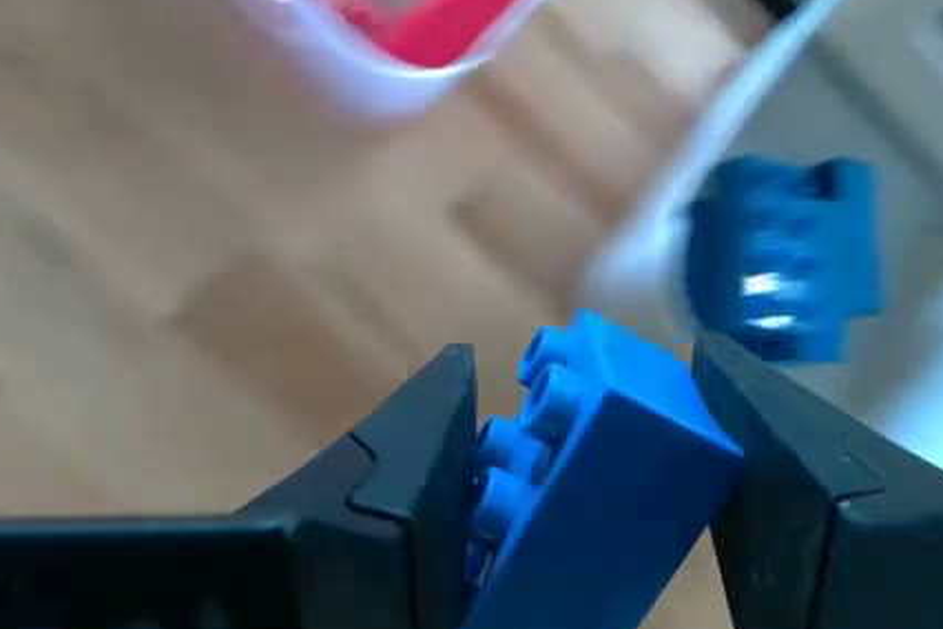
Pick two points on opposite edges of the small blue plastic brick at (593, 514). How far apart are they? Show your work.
Physical size ≈ 2.7 cm
Endpoints: (479, 452), (681, 562)
Size in pixels = √((681 − 479)² + (562 − 452)²) = 230 px
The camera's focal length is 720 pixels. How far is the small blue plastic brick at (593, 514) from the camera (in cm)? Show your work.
Depth = focal length × physical size / size in pixels = 720 × 2.7 / 230 = 8.5 cm
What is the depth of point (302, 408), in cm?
24.2
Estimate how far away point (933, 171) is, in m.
0.34
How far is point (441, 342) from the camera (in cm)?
26.2
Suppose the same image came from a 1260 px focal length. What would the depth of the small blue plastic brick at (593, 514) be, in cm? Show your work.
Depth = focal length × physical size / size in pixels = 1260 × 2.7 / 230 = 14.8 cm
